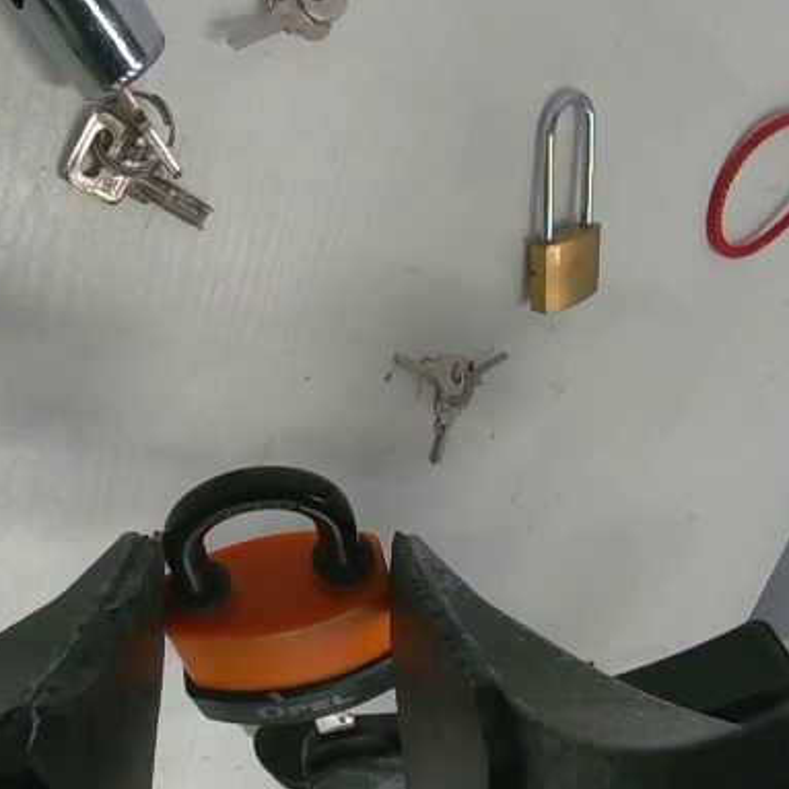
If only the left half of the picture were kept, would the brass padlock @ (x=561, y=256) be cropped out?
Yes.
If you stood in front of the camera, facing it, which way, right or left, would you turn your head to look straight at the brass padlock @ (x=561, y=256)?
Left.
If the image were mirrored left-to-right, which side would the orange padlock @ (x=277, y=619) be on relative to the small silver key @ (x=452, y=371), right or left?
Right.
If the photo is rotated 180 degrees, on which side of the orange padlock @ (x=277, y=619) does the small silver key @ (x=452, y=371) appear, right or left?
Left.
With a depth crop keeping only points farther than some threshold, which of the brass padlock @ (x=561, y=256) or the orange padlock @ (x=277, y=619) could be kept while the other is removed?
The brass padlock.
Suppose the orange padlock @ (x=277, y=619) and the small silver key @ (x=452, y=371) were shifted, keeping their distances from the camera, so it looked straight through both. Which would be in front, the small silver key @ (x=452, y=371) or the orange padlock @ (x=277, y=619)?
The orange padlock.
